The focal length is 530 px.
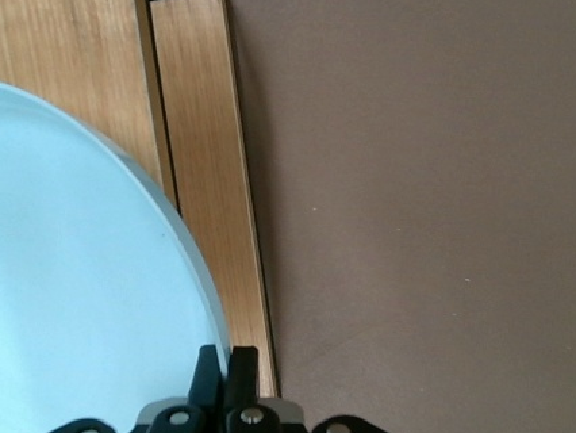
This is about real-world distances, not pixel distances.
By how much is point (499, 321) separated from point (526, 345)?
0.025 meters

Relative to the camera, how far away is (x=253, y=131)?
0.347 meters

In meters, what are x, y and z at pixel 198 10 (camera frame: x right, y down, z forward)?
(-0.056, -0.128, 0.314)

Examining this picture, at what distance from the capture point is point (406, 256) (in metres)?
0.355

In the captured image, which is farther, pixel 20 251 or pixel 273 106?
pixel 273 106

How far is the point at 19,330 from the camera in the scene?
0.208m

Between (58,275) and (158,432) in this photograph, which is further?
(58,275)

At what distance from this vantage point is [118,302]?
190 mm

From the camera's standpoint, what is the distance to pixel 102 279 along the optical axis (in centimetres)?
19.0

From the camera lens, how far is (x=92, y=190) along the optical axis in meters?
0.180

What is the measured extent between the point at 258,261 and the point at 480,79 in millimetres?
186

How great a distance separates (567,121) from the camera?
1.069 feet

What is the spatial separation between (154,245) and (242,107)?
0.185 m

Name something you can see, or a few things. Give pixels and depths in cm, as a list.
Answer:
- plate [4,288]: 20.6 cm

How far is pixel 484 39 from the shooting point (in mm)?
320

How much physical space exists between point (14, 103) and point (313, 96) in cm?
20.2

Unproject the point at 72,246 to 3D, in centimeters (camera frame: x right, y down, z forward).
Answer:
(-8.0, 1.1, 19.1)

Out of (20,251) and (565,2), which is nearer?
(20,251)
